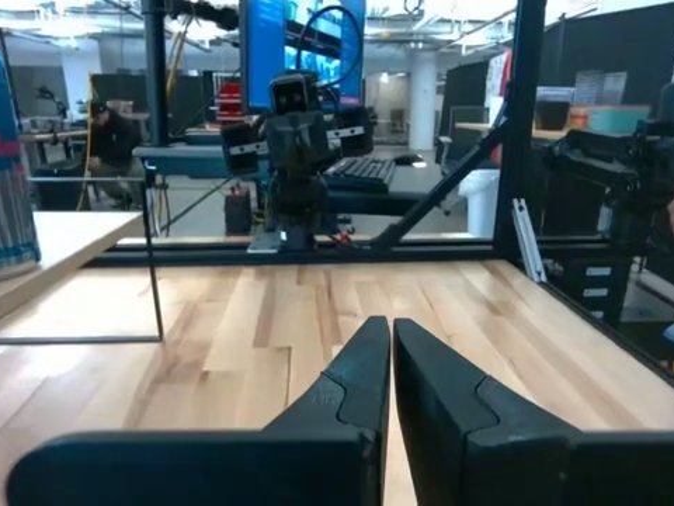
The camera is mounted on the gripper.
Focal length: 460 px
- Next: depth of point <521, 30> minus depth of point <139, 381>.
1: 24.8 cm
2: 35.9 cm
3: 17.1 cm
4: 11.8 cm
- 1: 24.8 cm
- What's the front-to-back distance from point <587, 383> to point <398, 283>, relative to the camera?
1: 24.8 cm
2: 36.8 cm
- 1: 24.8 cm
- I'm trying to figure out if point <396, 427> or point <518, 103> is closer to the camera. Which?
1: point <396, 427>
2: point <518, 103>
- 1: point <396, 427>
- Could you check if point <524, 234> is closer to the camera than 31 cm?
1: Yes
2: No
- 2: No
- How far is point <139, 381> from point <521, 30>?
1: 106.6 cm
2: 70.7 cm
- 2: 70.7 cm
